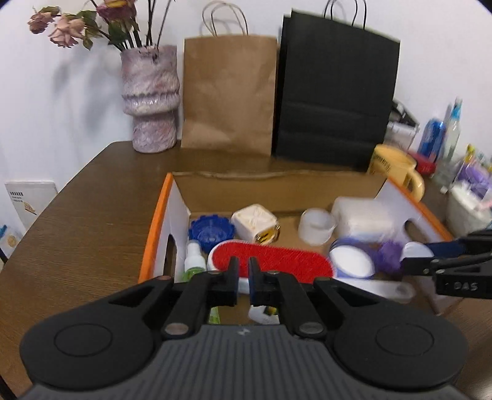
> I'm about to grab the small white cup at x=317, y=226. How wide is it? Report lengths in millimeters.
A grasp on the small white cup at x=317, y=226 requires a jaw opening of about 46 millimeters.
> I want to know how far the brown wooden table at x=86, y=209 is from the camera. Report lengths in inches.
The estimated depth of the brown wooden table at x=86, y=209 from the camera is 12.0 inches.
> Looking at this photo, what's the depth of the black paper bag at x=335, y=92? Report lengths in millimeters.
The depth of the black paper bag at x=335, y=92 is 396 millimeters.
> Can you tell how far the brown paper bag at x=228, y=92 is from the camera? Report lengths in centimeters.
From the lens, the brown paper bag at x=228, y=92 is about 44.1 centimeters away.
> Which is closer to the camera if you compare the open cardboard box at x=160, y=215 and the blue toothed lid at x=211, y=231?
Comparing how far the open cardboard box at x=160, y=215 and the blue toothed lid at x=211, y=231 are from the camera, the nearer is the open cardboard box.
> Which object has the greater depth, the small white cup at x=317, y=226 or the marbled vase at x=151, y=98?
Of the small white cup at x=317, y=226 and the marbled vase at x=151, y=98, the more remote from the camera is the marbled vase.
